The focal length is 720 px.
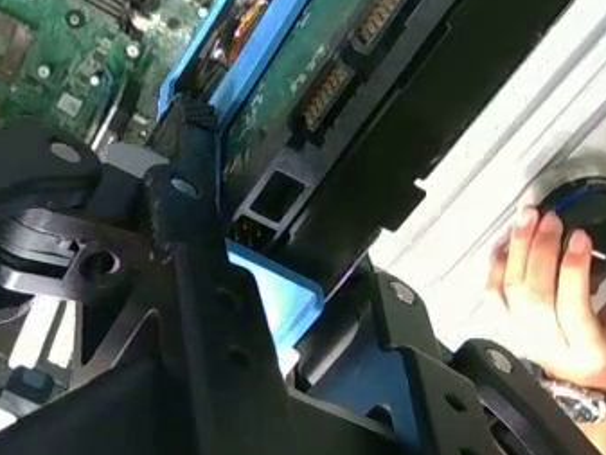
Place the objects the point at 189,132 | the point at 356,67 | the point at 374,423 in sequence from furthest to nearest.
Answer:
the point at 189,132, the point at 356,67, the point at 374,423

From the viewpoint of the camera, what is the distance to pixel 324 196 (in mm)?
124

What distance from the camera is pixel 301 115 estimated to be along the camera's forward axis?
12.1 centimetres

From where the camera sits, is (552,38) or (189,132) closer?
(189,132)

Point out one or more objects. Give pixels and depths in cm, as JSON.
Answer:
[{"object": "black knob", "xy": [590, 218], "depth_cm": 46.5}]

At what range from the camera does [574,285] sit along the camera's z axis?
458 millimetres

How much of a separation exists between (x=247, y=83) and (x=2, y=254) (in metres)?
0.064

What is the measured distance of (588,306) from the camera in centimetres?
46.3

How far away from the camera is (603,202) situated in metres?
0.469

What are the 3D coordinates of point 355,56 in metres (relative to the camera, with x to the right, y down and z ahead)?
(0.008, -0.028, 0.116)

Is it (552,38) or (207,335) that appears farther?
(552,38)

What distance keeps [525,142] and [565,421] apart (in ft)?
1.300

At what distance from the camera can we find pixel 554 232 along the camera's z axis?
0.472 metres

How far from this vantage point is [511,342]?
57.9 centimetres

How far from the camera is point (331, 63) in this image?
11.8 cm

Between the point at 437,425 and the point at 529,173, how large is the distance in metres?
0.436

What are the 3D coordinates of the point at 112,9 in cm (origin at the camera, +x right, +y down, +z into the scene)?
(-11.0, -12.6, 39.9)

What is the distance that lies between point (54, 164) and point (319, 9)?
5.8cm
